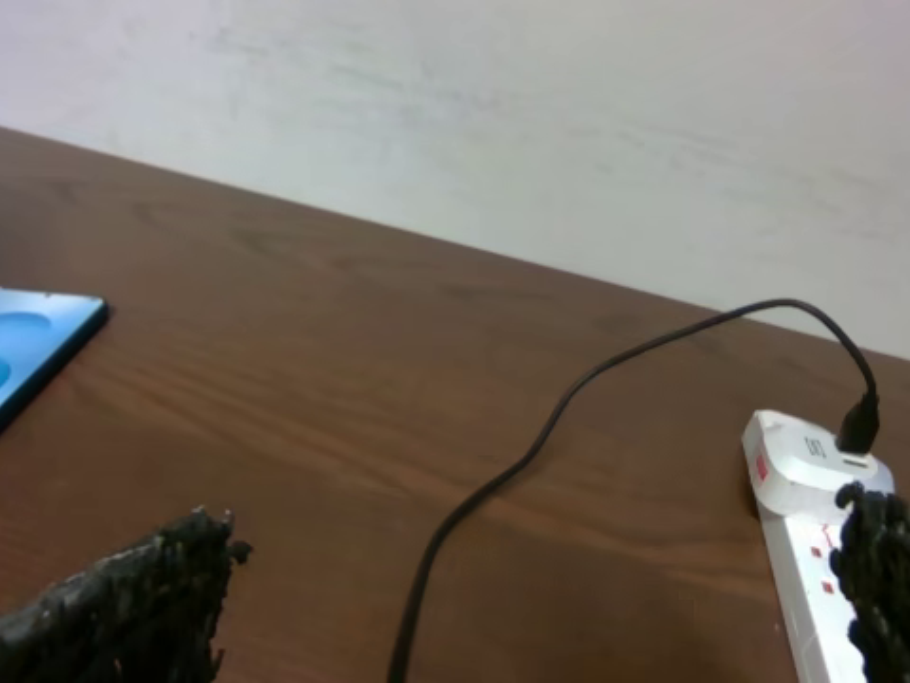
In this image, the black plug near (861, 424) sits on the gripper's right.
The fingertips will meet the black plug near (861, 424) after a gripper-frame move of 18.4 cm to the right, 10.8 cm down and 21.2 cm forward.
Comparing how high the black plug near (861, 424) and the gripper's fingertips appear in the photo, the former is higher.
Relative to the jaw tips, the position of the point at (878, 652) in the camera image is lower.
